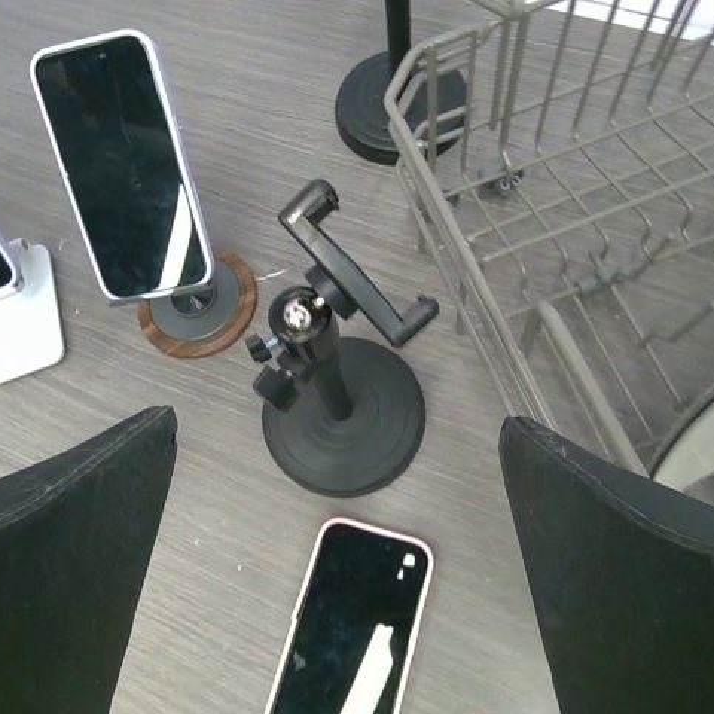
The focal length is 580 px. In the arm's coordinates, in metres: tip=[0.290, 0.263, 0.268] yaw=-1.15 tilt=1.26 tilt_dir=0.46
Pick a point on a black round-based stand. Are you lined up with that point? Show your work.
Black round-based stand: pixel (348, 457)
Going straight down, the gripper lands at: (393, 528)
Offset right in the picture ≈ -0.026 m
Offset up in the picture ≈ 0.044 m
Picture right, in the arm's axes = (cos(yaw), sin(yaw)) = (cos(-1.15), sin(-1.15)) = (0.408, -0.913)
Picture up, in the arm's axes = (-sin(yaw), cos(yaw)) = (0.913, 0.408)
Move = offset right * picture right + offset up * picture up = -0.026 * (0.408, -0.913) + 0.044 * (0.913, 0.408) = (0.030, 0.042) m
New position = tip + move = (0.290, 0.263) + (0.030, 0.042) = (0.320, 0.305) m
Length of the move = sqrt(0.030^2 + 0.042^2) = 0.052 m
Lined up (within 0.02 m)? 0.052 >= 0.02, so no
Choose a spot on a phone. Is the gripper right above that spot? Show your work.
Phone: pixel (100, 88)
Going straight down, the gripper lands at: (393, 528)
Offset right in the picture ≈ -0.152 m
Offset up in the picture ≈ 0.227 m
Picture right, in the arm's axes = (cos(yaw), sin(yaw)) = (cos(-1.15), sin(-1.15)) = (0.408, -0.913)
Picture up, in the arm's axes = (-sin(yaw), cos(yaw)) = (0.913, 0.408)
Move = offset right * picture right + offset up * picture up = -0.152 * (0.408, -0.913) + 0.227 * (0.913, 0.408) = (0.145, 0.231) m
New position = tip + move = (0.290, 0.263) + (0.145, 0.231) = (0.435, 0.494) m
Length of the move = sqrt(0.145^2 + 0.231^2) = 0.273 m
Lined up (within 0.02 m)? 0.273 >= 0.02, so no
